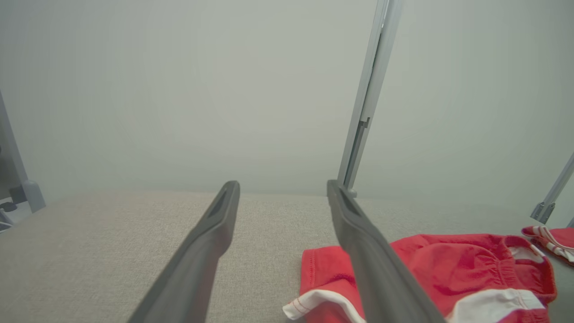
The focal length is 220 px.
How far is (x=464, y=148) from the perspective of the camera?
771 mm

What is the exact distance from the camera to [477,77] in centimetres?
67.8

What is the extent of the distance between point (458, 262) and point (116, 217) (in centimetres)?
47.3

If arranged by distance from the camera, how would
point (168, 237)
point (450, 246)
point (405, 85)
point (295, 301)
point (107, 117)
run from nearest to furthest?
point (295, 301)
point (450, 246)
point (168, 237)
point (107, 117)
point (405, 85)

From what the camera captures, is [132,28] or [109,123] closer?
[132,28]

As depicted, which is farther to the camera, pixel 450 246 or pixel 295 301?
pixel 450 246

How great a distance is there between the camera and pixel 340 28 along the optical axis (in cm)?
58.3

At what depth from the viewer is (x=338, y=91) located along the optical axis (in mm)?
645

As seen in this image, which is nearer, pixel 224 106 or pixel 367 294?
pixel 367 294

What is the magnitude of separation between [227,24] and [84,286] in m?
0.59

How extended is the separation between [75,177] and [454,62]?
1.19 metres

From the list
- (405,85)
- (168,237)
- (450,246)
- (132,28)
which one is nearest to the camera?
(450,246)

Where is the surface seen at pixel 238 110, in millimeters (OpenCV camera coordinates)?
(-136, -177, 619)

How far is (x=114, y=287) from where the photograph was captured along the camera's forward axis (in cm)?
22.1

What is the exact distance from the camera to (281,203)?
42.2 centimetres

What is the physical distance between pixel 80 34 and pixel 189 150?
36.0 centimetres

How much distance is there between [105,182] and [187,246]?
762 millimetres

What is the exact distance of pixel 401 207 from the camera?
1.497 feet

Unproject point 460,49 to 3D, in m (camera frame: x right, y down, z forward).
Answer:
(0.526, -0.375, 0.641)

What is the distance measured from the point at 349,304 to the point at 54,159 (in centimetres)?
83.0

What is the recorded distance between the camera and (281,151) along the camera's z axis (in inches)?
27.01

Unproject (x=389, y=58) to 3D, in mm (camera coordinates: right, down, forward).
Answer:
(301, -338, 638)

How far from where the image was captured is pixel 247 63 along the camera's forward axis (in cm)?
57.9
